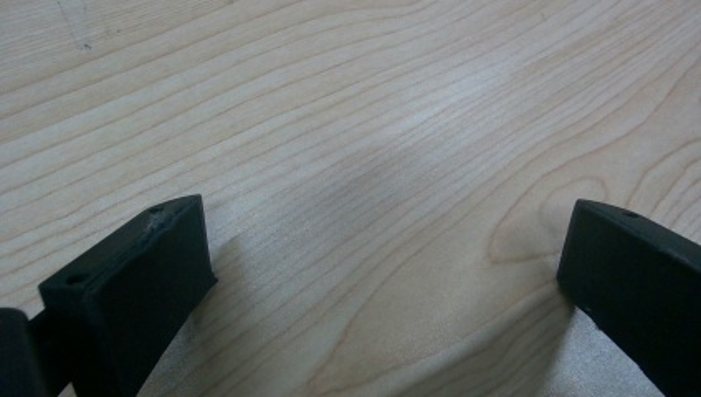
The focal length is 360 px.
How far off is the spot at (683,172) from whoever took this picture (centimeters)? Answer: I'd estimate 10.9 centimeters.
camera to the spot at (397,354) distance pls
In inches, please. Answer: I'd say 3.5 inches.
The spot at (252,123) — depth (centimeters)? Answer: 11.7 centimeters, roughly.
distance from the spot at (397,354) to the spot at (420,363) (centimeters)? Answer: 0.6 centimeters
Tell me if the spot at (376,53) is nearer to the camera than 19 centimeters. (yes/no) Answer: Yes
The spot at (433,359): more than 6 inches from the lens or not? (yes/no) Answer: No
